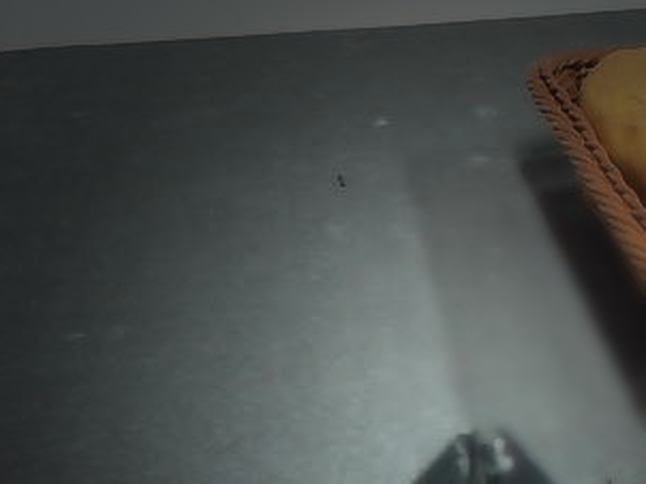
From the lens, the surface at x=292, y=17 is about 755 mm away.
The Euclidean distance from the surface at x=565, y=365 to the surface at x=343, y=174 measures 204 mm.
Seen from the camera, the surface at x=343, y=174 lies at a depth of 526 mm.
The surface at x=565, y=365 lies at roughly 357 mm from the camera.
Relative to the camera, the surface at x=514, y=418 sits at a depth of 334 mm.
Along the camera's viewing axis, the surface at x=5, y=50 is 756 mm out.
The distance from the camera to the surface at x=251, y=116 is 609 mm.
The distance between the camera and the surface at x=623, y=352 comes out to 360 mm.
